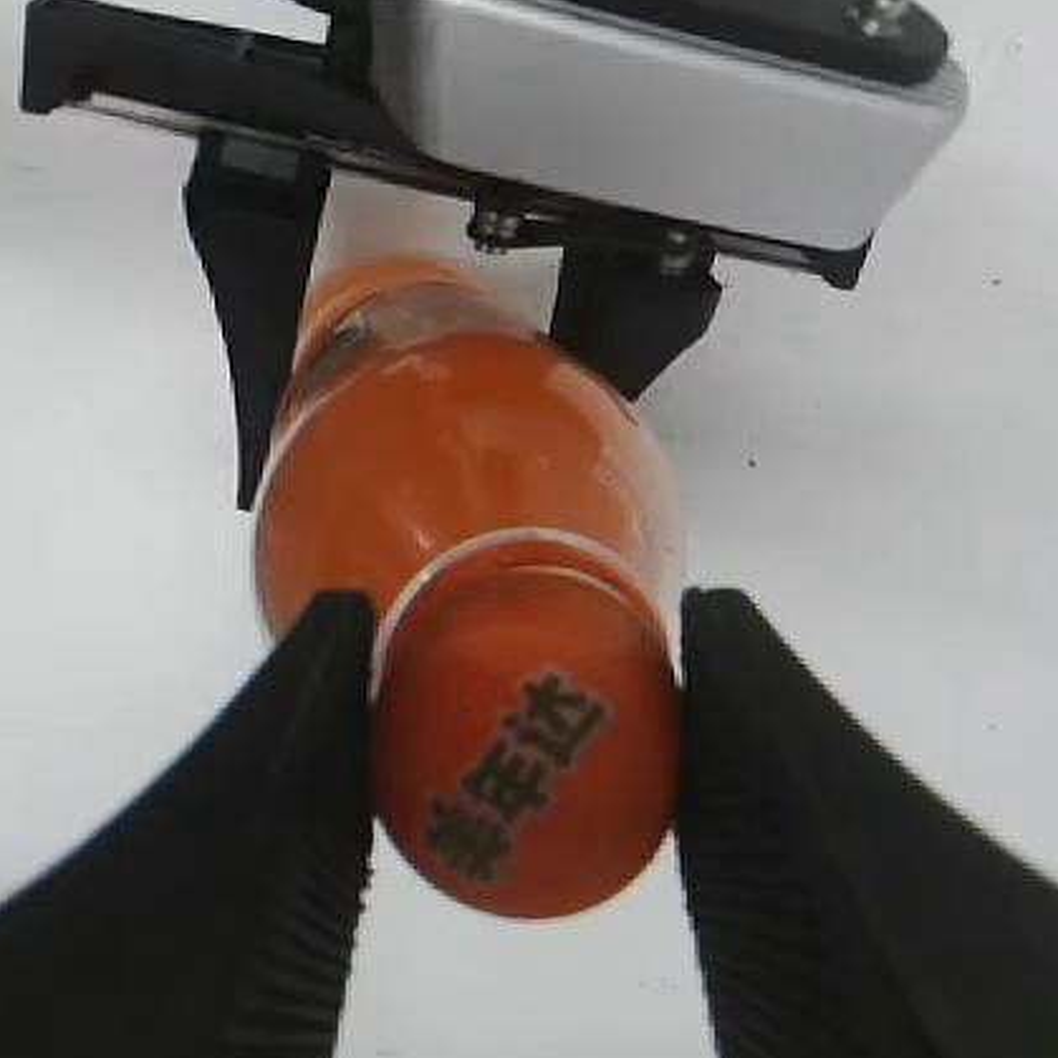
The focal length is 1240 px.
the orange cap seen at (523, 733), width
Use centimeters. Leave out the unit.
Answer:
2.7
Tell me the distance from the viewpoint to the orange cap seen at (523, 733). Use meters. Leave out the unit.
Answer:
0.102
